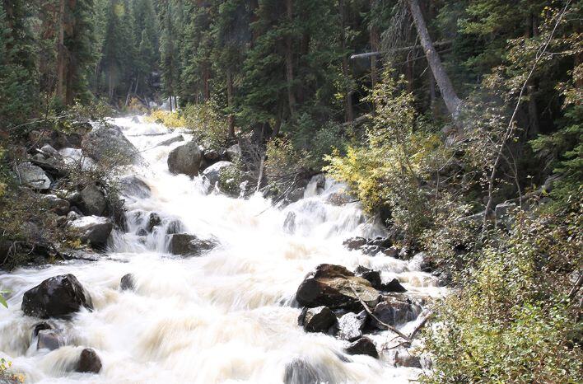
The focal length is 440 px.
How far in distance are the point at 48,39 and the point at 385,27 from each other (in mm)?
16506

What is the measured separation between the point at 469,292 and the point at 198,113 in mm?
23567

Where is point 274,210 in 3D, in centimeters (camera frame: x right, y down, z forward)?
(-66, 73, 1714)

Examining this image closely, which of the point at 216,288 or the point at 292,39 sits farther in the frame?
the point at 292,39

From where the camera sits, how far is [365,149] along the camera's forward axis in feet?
47.4

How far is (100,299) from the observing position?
9.22m

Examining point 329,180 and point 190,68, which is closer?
point 329,180

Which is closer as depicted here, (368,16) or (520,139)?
(520,139)

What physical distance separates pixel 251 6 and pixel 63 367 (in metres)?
19.0

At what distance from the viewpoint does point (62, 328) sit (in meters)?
7.84

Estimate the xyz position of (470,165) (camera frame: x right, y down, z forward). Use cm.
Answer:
(425, -64, 1037)

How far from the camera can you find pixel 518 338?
431 cm

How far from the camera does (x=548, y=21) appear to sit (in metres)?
8.01

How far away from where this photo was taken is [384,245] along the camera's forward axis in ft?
41.6

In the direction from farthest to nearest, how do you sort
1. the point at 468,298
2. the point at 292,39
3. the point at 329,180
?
the point at 292,39, the point at 329,180, the point at 468,298

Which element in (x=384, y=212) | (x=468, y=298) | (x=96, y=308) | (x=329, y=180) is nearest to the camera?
(x=468, y=298)

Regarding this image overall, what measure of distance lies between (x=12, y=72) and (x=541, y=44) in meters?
14.7

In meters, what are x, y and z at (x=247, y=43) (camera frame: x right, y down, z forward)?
(-2.26, -7.63, 22.42)

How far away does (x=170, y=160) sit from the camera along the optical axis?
72.6 ft

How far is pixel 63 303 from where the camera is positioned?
831cm

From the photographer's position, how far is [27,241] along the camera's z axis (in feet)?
35.1

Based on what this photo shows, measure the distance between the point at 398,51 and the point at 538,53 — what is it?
8147 mm

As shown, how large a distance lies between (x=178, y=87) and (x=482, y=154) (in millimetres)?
33733
